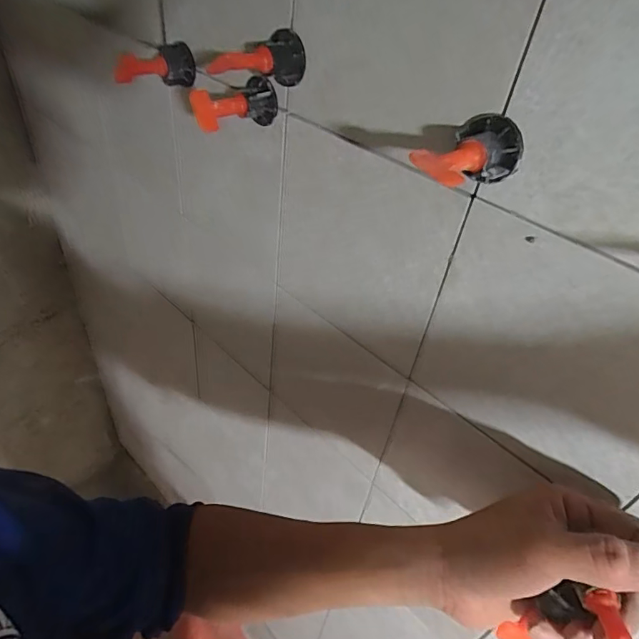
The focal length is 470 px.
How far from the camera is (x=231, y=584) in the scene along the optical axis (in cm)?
32.6

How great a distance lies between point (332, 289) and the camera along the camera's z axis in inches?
14.75

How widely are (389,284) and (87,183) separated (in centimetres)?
53.0

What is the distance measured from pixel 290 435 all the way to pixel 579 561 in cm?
34.4

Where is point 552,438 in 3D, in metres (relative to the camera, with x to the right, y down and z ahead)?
(0.140, 0.072, 0.281)

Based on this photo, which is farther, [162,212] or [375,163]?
[162,212]

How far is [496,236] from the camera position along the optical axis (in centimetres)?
24.9

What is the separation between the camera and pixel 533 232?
0.234 metres

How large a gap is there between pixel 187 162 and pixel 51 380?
2.613ft

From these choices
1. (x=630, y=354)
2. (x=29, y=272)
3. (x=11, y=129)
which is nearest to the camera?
(x=630, y=354)

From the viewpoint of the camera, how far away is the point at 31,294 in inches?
35.56

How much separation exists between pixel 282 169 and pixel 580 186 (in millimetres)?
210

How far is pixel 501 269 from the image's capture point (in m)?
0.256

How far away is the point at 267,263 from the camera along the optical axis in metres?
0.418

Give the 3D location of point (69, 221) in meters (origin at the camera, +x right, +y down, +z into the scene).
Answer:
(-0.419, -0.165, 0.782)

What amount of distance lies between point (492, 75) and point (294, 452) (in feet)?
1.419

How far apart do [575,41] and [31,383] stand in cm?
111.5

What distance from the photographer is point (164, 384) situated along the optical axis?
0.790m

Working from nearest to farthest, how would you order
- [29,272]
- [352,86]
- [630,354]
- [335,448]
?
[630,354] → [352,86] → [335,448] → [29,272]

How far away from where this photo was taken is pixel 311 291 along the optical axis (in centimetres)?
39.3

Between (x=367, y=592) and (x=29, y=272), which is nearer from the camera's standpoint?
(x=367, y=592)

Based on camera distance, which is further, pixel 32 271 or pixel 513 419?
pixel 32 271

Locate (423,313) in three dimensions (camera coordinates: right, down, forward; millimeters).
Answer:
(70, -4, 312)
